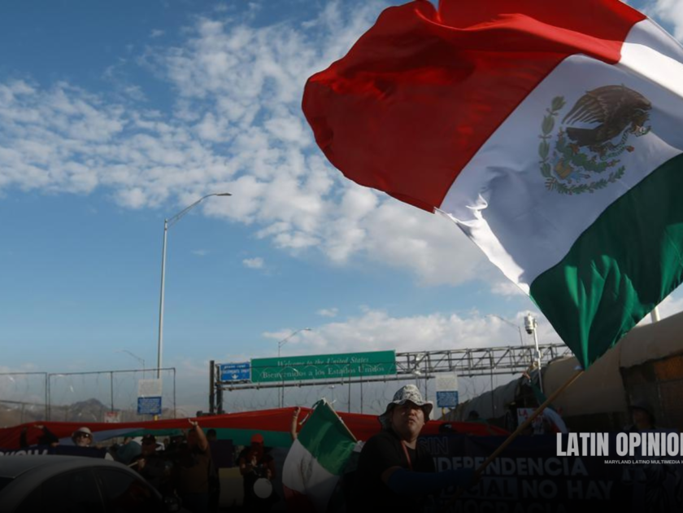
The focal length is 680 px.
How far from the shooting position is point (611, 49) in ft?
16.3

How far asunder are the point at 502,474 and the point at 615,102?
4317 millimetres

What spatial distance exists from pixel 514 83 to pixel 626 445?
13.4 feet

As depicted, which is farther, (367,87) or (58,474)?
(367,87)

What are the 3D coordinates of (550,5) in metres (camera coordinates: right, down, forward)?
(1.63, -1.96, 5.36)

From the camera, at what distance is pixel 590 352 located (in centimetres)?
472

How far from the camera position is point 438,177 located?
19.0ft

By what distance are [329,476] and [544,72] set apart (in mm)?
4939

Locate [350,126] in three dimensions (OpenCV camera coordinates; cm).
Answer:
(8, -117, 616)

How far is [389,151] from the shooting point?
6.00m

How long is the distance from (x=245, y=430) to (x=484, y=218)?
30.9ft

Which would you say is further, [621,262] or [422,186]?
[422,186]

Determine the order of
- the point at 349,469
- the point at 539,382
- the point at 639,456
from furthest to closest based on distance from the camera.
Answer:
1. the point at 539,382
2. the point at 349,469
3. the point at 639,456

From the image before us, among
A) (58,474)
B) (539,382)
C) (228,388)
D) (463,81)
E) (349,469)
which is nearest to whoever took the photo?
(58,474)

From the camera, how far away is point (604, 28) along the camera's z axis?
5135 mm

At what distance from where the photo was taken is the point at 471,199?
563 cm

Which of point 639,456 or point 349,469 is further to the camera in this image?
point 349,469

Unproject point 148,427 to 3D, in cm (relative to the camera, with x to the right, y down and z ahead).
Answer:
(-381, 336, 1336)

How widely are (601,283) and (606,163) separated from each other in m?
0.97

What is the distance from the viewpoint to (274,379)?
37.2 meters

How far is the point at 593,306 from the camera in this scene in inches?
192

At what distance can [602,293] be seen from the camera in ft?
16.1

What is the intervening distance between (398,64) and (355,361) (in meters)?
32.4
